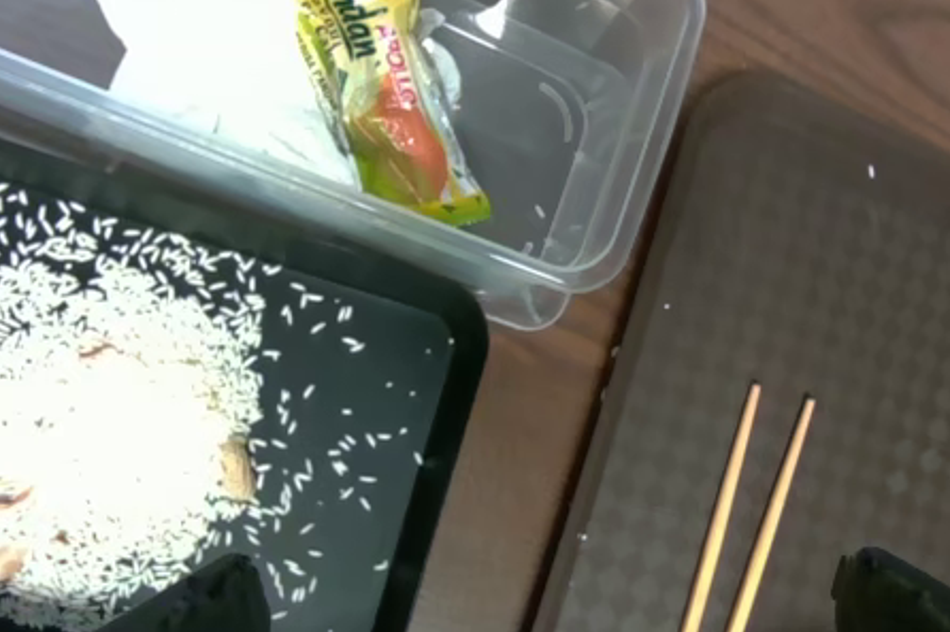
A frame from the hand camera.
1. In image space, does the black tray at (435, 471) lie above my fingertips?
yes
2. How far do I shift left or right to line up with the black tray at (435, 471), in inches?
left 1.9 in
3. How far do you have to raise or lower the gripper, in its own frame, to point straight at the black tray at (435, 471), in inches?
down 4.6 in
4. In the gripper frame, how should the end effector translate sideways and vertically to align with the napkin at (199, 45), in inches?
left 5.4 in, up 2.3 in
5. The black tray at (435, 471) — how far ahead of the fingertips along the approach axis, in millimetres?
184 mm
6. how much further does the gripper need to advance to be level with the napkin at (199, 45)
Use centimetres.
22.4 cm
